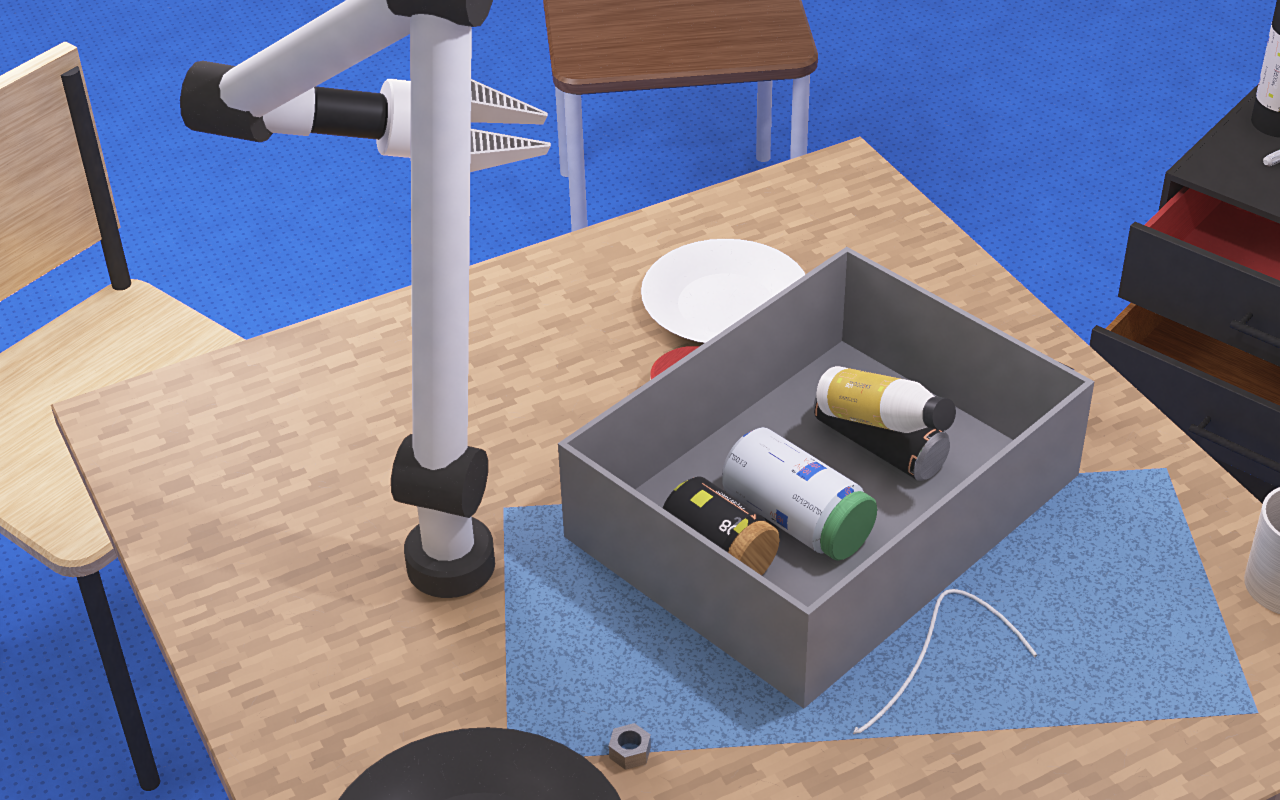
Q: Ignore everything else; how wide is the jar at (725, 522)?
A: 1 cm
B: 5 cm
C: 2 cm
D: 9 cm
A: B
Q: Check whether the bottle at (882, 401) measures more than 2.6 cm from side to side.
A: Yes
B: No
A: A
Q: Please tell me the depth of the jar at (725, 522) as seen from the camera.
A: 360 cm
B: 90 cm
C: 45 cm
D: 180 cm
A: D
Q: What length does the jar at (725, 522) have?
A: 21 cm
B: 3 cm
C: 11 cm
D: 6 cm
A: C
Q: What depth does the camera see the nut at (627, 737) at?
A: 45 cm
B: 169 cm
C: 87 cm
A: B
